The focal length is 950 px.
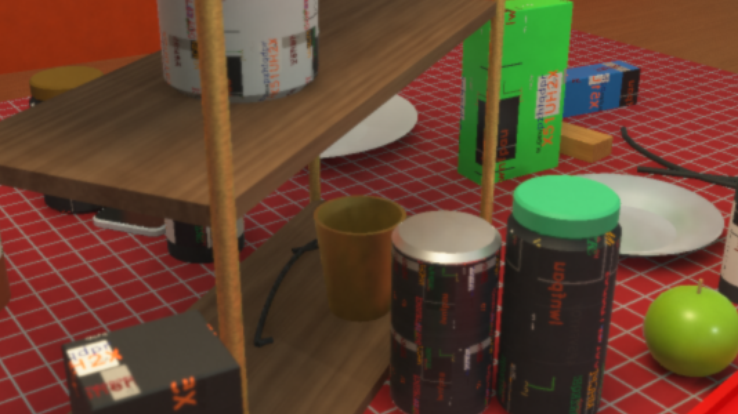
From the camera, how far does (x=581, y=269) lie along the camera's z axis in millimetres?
542

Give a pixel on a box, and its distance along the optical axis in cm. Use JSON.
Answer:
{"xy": [521, 90], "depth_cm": 91.7}

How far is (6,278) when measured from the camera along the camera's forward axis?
0.730m

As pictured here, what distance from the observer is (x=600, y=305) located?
55.9 cm

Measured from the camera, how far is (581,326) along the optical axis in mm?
559

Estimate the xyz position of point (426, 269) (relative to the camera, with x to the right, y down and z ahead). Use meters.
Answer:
(0.033, 0.036, 0.551)

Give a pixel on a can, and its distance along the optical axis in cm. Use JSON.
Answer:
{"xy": [444, 316], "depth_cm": 56.1}

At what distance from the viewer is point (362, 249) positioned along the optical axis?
0.655 meters

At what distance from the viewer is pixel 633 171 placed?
3.184ft

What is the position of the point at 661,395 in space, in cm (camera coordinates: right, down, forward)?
(19.1, 12.4, 62.9)

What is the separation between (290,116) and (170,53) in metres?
0.079

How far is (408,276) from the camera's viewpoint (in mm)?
561

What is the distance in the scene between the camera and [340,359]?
25.45 inches
